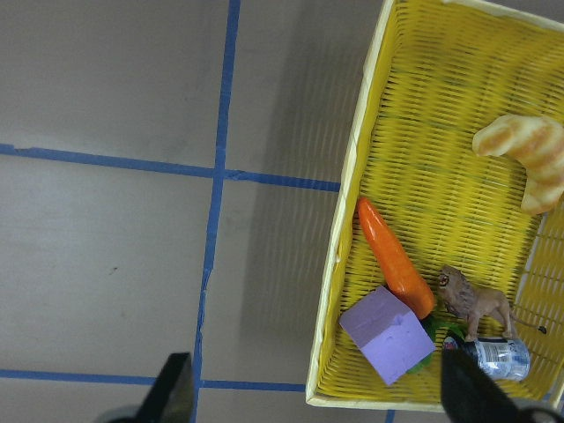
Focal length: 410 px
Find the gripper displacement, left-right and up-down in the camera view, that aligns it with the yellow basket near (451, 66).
Move 151 millimetres right and 175 millimetres up to align with the yellow basket.
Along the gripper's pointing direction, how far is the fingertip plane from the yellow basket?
About 262 millimetres, forward only.
